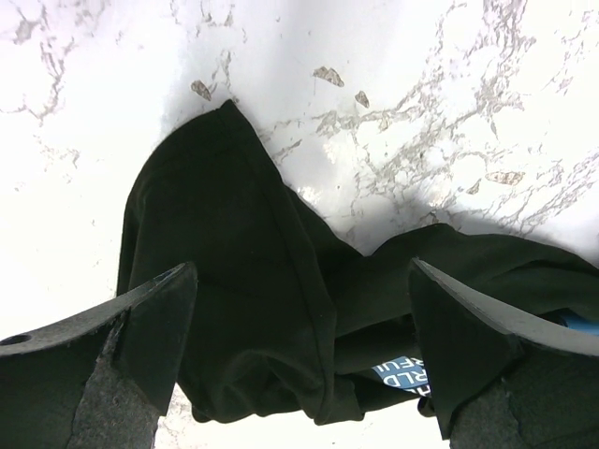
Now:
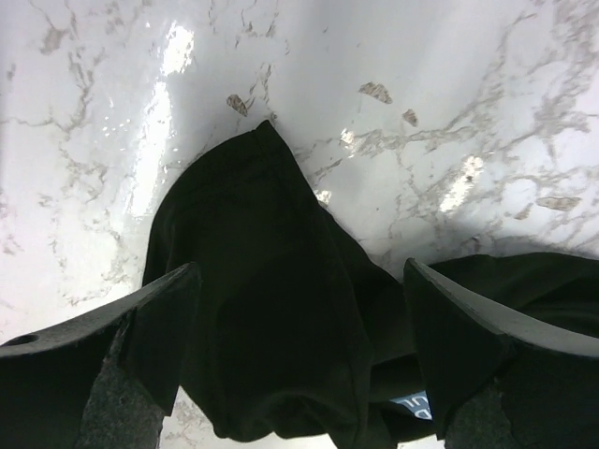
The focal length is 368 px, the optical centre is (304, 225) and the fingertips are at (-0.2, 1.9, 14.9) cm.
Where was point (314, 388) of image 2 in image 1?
[279, 349]
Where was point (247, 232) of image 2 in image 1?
[215, 207]
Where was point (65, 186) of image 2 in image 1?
[40, 171]
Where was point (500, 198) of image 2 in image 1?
[451, 174]
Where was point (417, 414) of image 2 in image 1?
[386, 381]
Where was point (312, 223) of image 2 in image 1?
[279, 202]
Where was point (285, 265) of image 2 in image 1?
[253, 237]
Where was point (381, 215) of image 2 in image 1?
[342, 193]
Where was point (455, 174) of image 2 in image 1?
[408, 152]
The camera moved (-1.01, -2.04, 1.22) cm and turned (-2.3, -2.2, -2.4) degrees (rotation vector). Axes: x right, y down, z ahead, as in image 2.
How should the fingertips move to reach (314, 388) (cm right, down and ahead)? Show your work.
In image 1: (279, 349)
Lens distortion: small
Corrected for the turn = (279, 349) rotated by (2.3, 2.2, 2.4) degrees = (289, 332)
Parallax in y = 332 − 388 = -56 px
Pixels from centre = 332 − 225 = 107 px
Depth = (focal length × move down − pixels from centre × move ahead) / parallax = (368 × (-2.04) − 107 × 1.22) / (-56) = (-750.72 − 130.54) / (-56) = -881.26 / (-56) = 15.7 cm
Right of the camera = (x − centre x) × depth / focal length = (314 − 304) × 15.7 / 368 = 0.4 cm
Down from the camera = (y − centre y) × depth / focal length = (388 − 225) × 15.7 / 368 = 7.0 cm
Offset = (right, down, depth) − fingertips = (0.4, 7.0, 15.7) − (-0.2, 1.9, 14.9) = (0.6, 5.1, 0.8) cm
If I closed now, would that point be between the fingertips? no
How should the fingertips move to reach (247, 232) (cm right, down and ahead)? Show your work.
In image 1: (215, 207)
Lens distortion: small
Corrected for the turn = (215, 207) rotated by (2.3, 2.2, 2.4) degrees = (231, 189)
Parallax in y = 189 − 232 = -43 px
Pixels from centre = 189 − 225 = -36 px
Depth = (focal length × move down − pixels from centre × move ahead) / parallax = (368 × (-2.04) − (-36) × 1.22) / (-43) = (-750.72 − (-43.92)) / (-43) = -706.8 / (-43) = 16.4 cm
Right of the camera = (x − centre x) × depth / focal length = (247 − 304) × 16.4 / 368 = -2.5 cm
Down from the camera = (y − centre y) × depth / focal length = (232 − 225) × 16.4 / 368 = 0.3 cm
Offset = (right, down, depth) − fingertips = (-2.5, 0.3, 16.4) − (-0.2, 1.9, 14.9) = (-2.3, -1.6, 1.5) cm
If I closed now, would that point be between the fingertips? no
